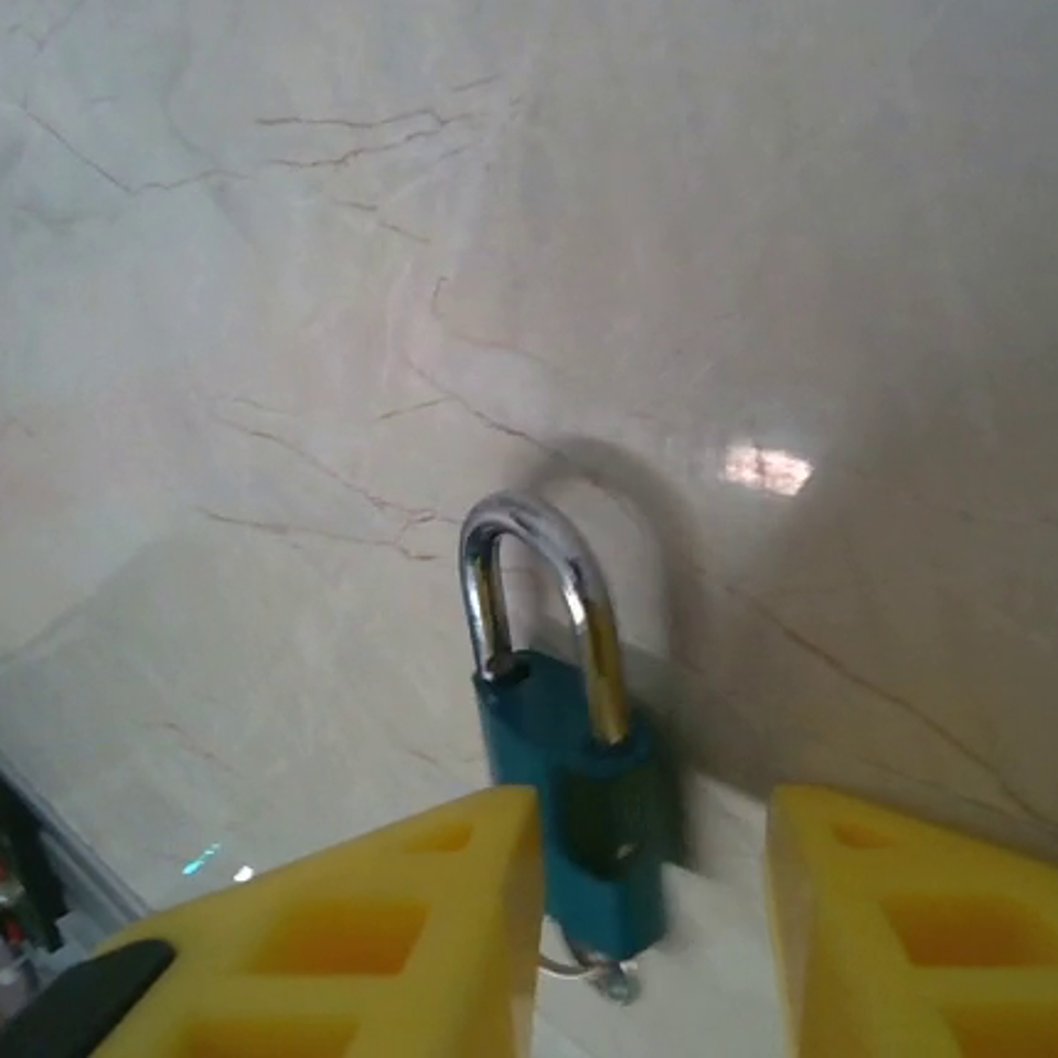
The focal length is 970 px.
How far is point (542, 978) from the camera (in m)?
0.14
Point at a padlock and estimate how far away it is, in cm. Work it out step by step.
Pixel: (567, 736)
Edges: (488, 497), (639, 950)
Size in pixels = sqrt((639 - 488)**2 + (950 - 497)**2) = 478 px
Actual size ~ 5.1 cm
Depth = focal length * actual size / size in pixels = 970 * 5.1 / 478 = 10.3 cm
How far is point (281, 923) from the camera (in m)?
0.07
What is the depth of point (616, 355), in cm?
8.4
